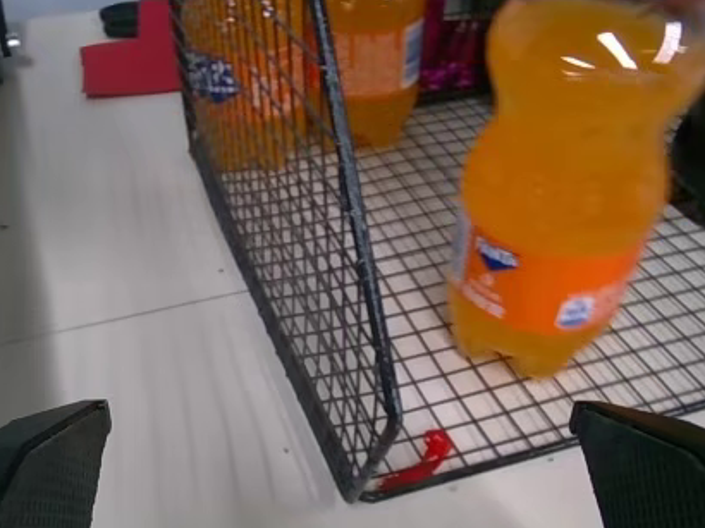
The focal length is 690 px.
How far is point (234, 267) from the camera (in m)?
0.32
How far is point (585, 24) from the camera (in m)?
0.18
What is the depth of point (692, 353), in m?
0.27
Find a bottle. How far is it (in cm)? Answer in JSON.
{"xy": [606, 52], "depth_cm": 18.0}
